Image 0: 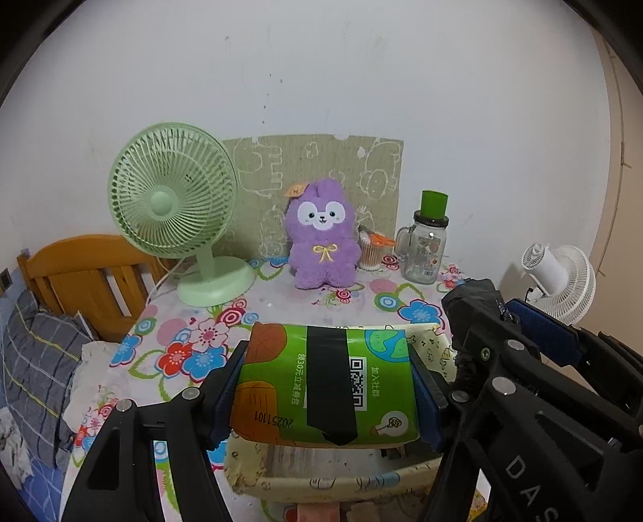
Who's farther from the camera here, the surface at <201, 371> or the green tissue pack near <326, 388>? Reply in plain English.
The surface at <201, 371>.
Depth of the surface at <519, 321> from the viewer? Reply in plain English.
Somewhere near 10.4 centimetres.
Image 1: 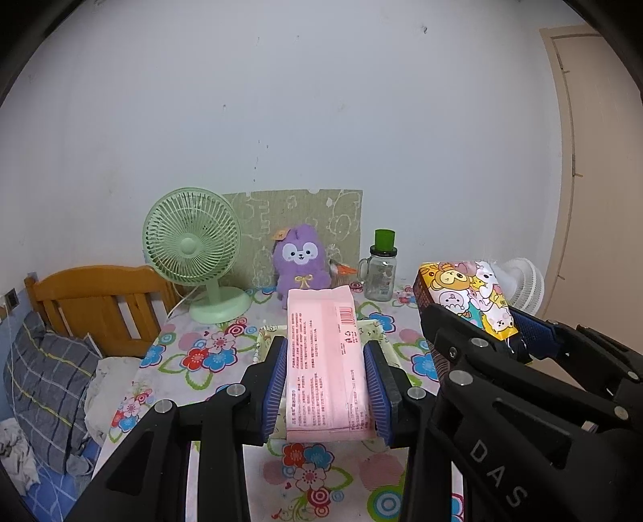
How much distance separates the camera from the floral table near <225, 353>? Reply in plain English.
The depth is 46.5 centimetres.
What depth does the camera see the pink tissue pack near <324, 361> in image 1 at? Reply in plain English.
That's 11.6 centimetres.
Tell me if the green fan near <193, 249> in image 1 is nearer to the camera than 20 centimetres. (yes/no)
no
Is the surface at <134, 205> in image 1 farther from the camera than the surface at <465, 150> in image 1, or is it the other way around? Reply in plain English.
Looks like the surface at <465, 150> in image 1.
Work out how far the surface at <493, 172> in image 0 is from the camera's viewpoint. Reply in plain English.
Maybe 50.9 centimetres.
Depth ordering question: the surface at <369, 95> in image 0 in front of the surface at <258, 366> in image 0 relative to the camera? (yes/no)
no
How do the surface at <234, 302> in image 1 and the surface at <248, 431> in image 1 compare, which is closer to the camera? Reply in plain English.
The surface at <248, 431> in image 1 is closer to the camera.
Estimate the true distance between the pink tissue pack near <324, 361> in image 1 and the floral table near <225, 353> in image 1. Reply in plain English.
The distance is about 41.9 centimetres.
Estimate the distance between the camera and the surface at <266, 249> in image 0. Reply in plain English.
Maybe 58.6 centimetres.
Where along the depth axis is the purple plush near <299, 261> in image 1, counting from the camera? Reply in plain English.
Maybe 62.5 centimetres.
